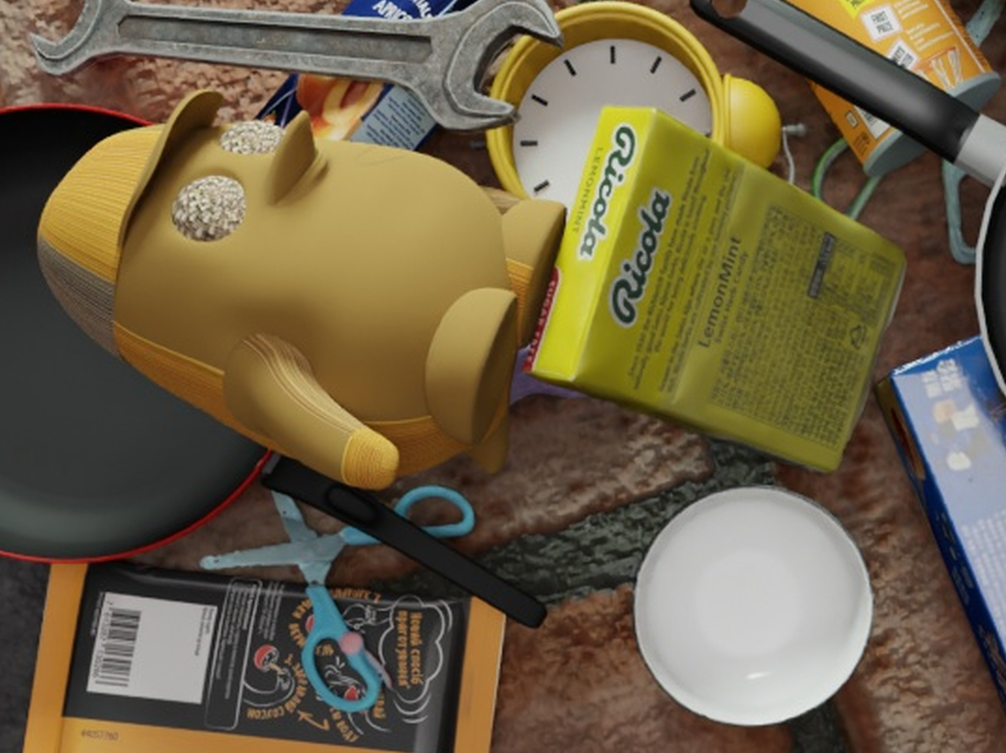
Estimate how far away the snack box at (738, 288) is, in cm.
78.3
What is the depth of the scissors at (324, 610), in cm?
83.0
